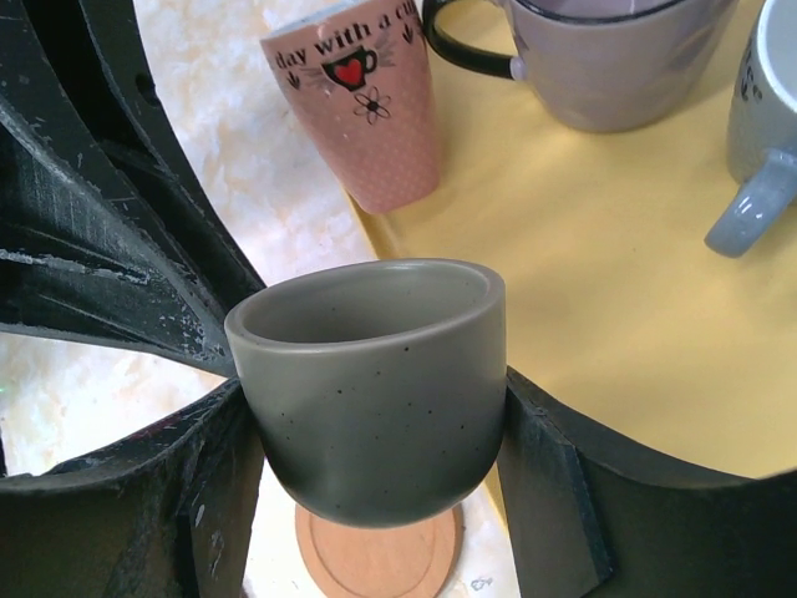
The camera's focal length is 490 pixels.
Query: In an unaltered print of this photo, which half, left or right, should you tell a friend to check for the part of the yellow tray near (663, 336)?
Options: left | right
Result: right
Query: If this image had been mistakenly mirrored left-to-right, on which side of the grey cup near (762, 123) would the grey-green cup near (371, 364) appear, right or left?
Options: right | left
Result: right
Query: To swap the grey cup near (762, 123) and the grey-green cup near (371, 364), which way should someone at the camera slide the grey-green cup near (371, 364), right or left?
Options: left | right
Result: right
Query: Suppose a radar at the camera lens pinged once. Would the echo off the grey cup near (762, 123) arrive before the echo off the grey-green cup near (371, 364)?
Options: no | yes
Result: no
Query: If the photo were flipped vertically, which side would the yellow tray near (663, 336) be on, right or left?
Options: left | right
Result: right
